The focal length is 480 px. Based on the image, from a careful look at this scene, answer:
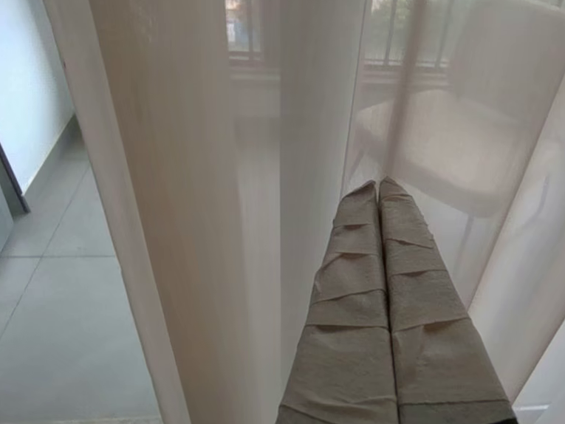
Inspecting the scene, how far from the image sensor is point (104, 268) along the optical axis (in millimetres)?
1568

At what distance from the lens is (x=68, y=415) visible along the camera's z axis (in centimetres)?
124.3

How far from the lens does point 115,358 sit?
135.0 centimetres

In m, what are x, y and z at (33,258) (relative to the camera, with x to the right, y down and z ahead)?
(-0.773, 0.148, 1.601)

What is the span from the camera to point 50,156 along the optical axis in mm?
1922

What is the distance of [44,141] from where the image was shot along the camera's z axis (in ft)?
6.133

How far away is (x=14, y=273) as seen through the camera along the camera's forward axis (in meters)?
1.560

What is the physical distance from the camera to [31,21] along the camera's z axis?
1817 millimetres

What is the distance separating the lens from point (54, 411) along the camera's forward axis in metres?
1.253

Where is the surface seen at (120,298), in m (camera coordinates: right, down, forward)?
(-0.473, 0.261, 1.482)

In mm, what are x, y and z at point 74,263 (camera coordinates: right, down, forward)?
(-645, 164, 1585)

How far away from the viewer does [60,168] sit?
190.6 centimetres
